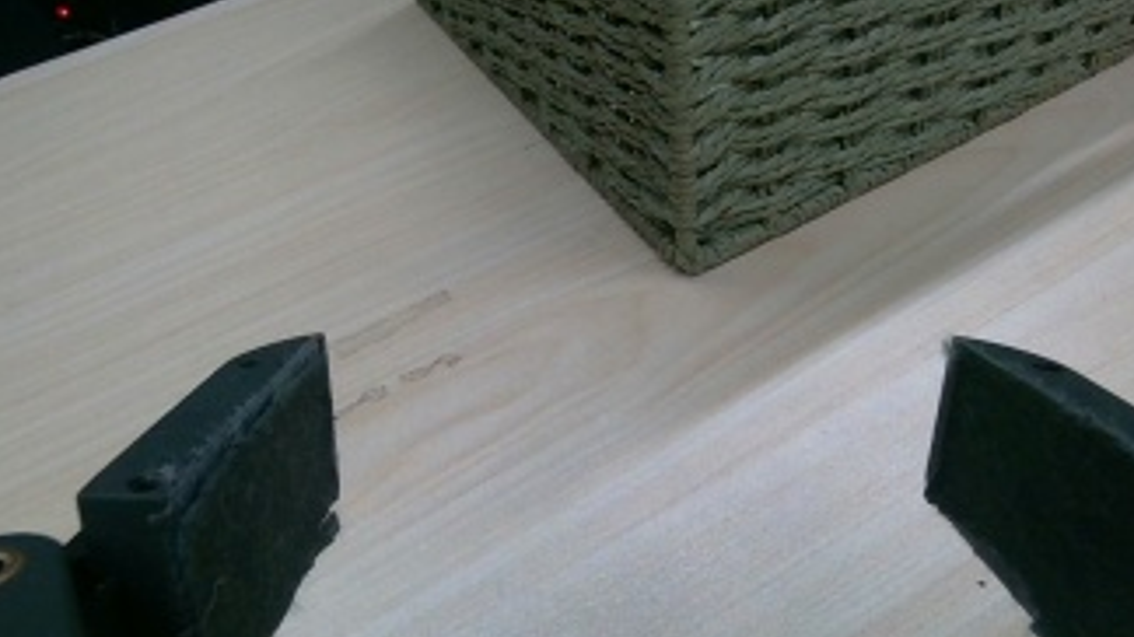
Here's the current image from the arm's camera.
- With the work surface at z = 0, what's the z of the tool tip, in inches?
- 3.1 in
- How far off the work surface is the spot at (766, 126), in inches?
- 1.6 in
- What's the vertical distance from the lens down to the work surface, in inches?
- 6.6 in
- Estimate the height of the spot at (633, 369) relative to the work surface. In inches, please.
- 0.0 in
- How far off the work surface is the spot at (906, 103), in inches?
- 1.1 in
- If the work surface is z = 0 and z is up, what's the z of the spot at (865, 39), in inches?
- 2.1 in
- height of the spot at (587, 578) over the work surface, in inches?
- 0.0 in
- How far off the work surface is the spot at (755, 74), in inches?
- 2.3 in
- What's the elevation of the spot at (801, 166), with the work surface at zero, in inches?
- 0.9 in
